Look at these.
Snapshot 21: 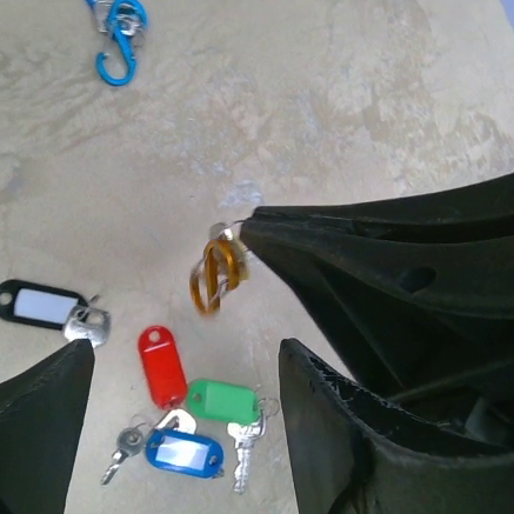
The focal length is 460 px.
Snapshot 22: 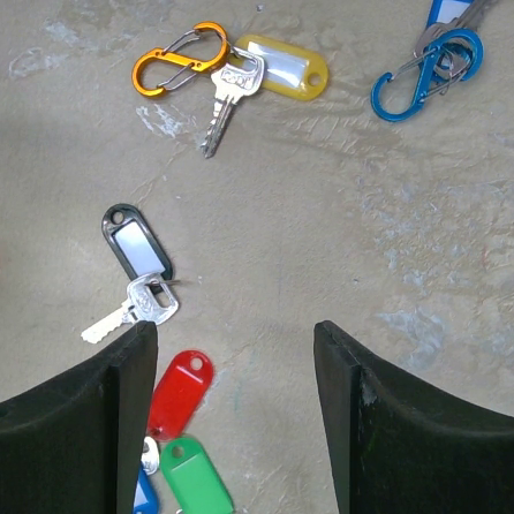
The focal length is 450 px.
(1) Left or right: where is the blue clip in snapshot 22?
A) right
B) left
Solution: A
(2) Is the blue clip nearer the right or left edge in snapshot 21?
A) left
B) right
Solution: A
